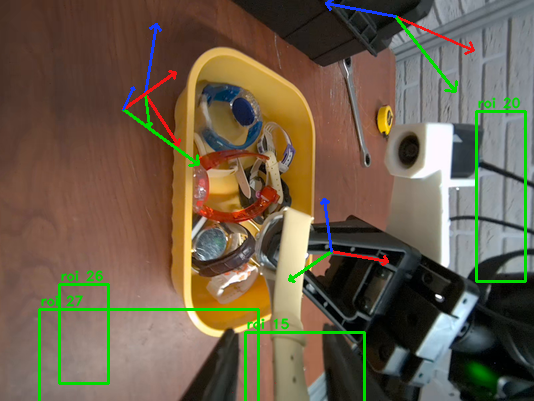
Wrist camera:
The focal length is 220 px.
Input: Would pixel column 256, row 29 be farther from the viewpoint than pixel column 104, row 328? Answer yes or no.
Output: Yes
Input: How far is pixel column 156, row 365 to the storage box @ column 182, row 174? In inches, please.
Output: 7.3 in
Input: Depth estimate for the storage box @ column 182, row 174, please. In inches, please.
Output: 7.9 in
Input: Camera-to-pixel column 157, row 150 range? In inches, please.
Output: 9.1 in
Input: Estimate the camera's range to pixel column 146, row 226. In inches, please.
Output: 8.9 in
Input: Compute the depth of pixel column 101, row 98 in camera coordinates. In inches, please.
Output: 8.0 in
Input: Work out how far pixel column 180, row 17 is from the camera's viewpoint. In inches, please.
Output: 9.6 in
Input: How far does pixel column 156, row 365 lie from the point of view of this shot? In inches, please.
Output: 9.2 in
